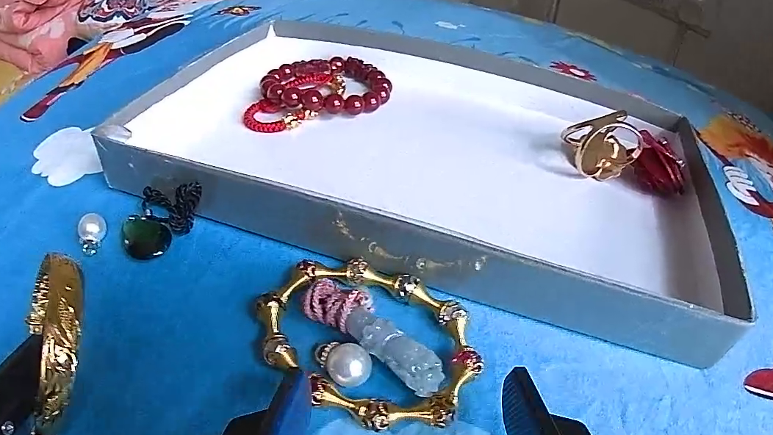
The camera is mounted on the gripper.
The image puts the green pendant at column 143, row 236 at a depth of 17.1 cm.
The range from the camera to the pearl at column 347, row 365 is 13.6 cm.
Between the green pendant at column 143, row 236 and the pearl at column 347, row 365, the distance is 11.0 cm.
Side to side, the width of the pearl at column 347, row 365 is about 1.4 cm.
